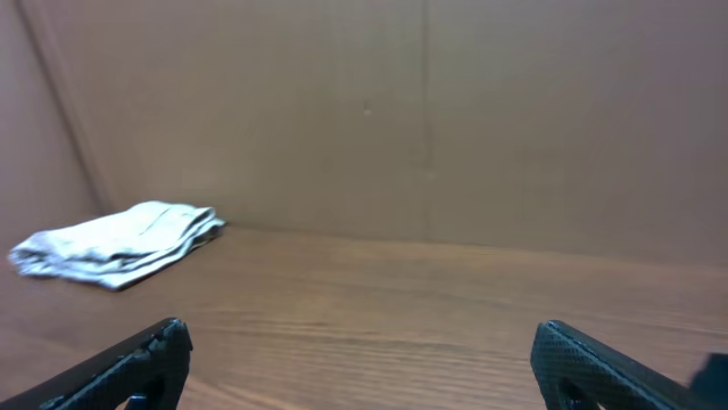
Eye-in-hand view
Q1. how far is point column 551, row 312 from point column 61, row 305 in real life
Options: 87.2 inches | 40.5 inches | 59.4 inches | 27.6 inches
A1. 27.6 inches

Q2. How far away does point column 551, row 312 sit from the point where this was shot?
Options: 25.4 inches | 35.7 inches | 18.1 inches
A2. 18.1 inches

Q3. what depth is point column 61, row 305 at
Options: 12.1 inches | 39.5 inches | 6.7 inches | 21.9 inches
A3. 21.9 inches

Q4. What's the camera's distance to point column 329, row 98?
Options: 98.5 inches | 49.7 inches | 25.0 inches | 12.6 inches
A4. 25.0 inches

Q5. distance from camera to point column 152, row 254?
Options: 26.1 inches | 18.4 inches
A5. 26.1 inches

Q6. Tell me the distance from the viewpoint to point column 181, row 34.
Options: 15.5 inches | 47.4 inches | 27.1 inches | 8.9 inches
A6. 27.1 inches

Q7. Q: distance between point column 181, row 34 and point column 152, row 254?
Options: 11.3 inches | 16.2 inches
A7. 16.2 inches

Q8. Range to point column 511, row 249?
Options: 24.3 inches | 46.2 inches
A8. 24.3 inches

